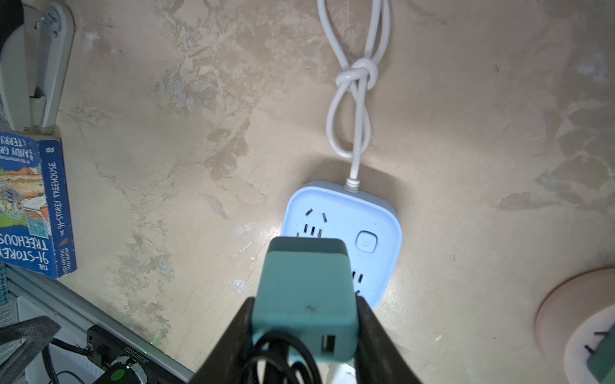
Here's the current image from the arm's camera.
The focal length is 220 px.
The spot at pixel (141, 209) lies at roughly 28 centimeters from the camera.
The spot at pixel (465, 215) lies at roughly 18 centimeters from the camera.
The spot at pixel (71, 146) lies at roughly 29 centimeters from the camera.
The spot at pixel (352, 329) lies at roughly 8 centimeters from the camera.
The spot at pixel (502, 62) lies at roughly 15 centimeters from the camera.
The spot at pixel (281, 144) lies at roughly 21 centimeters from the camera.
